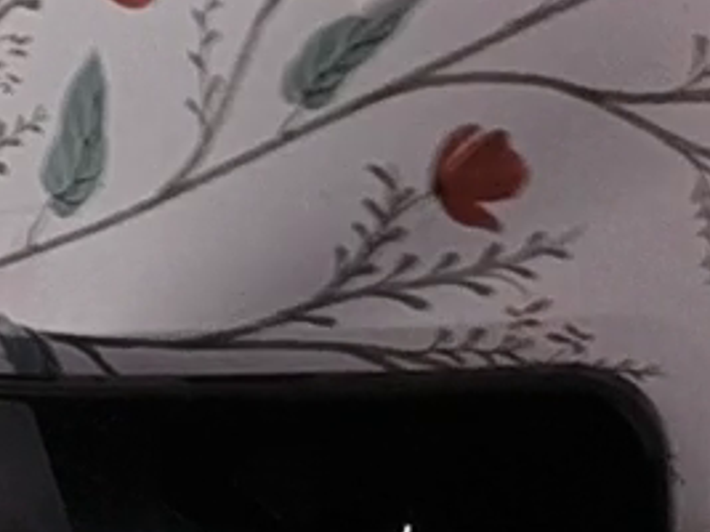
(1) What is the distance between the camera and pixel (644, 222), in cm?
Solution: The camera is 9.9 cm from pixel (644, 222).
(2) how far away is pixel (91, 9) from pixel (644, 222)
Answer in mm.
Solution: Straight line: 80 mm.
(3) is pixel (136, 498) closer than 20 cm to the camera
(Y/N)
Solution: Y
